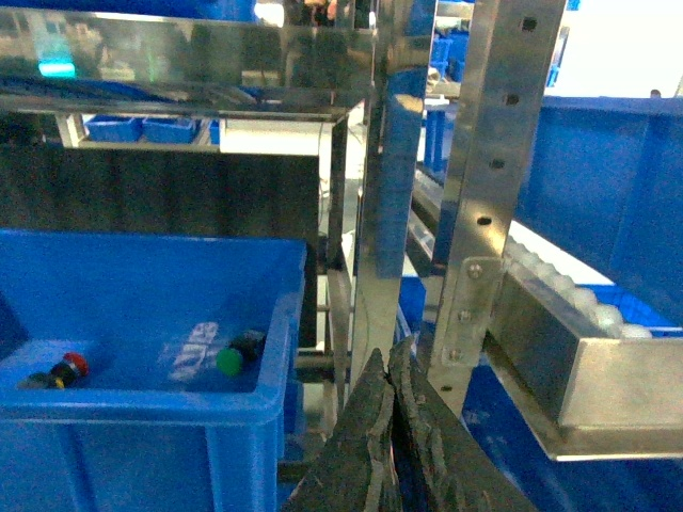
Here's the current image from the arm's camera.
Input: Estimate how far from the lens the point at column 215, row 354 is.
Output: 578 mm
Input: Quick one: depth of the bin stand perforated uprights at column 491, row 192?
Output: 343 mm
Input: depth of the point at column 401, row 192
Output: 322 mm
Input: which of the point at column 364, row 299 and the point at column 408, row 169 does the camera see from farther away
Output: The point at column 364, row 299
